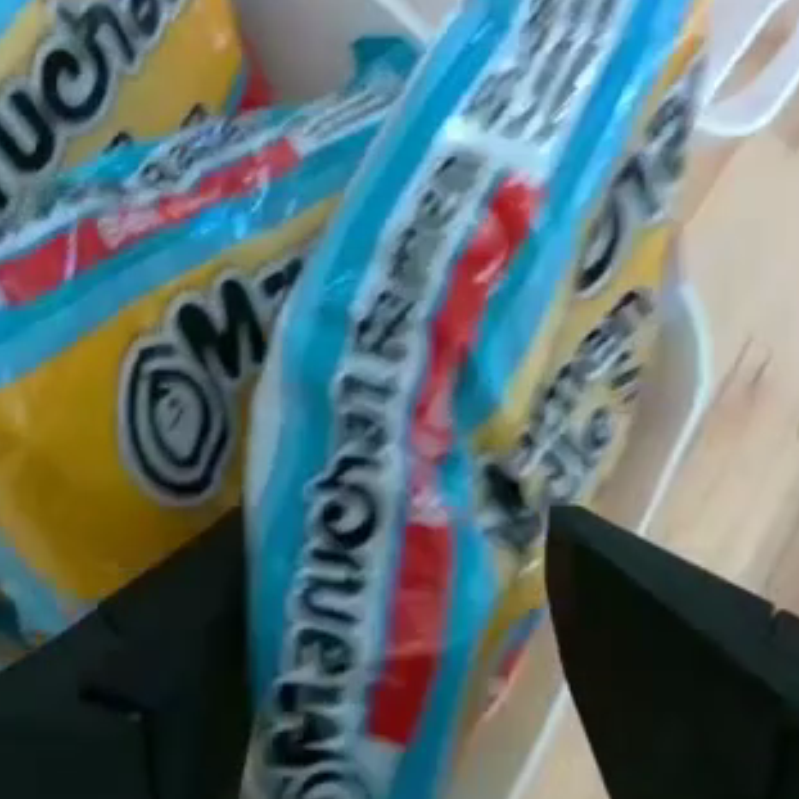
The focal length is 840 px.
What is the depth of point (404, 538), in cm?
8.2
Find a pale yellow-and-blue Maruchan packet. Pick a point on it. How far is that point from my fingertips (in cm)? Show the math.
Where the fingertips would meet: pixel (408, 546), depth ≈ 11.0 cm
Pale yellow-and-blue Maruchan packet: pixel (422, 327), depth ≈ 8.1 cm
Ahead = object depth − fingertip depth = 8.1 − 11.0 = -2.9 cm
Right of the fingertips ≈ -0.1 cm
Down from the fingertips ≈ -2.6 cm
Total distance = √(ahead² + right² + down²) = √((-2.9)² + (-0.1)² + (-2.6)²) = 3.9 cm
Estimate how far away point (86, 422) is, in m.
0.100
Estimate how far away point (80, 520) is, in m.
0.102
